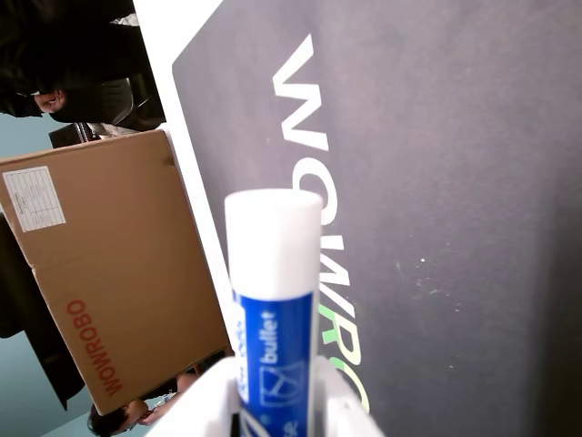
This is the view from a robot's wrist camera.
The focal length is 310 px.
What depth would a depth sensor at the camera report for the marker at (273, 310) in cm? A rough figure will do.
Answer: 7 cm
Compute the depth of pixel (579, 255) in camera coordinates. Answer in cm. A rough figure will do.
Answer: 8 cm
So how far away from us is the brown box at (100, 274) in this picture in cm? A rough figure will do.
Answer: 46 cm
Not the pixel distance, the real one: how far is pixel (418, 177) from the brown box at (100, 274) in cm? A rough figure will do.
Answer: 48 cm
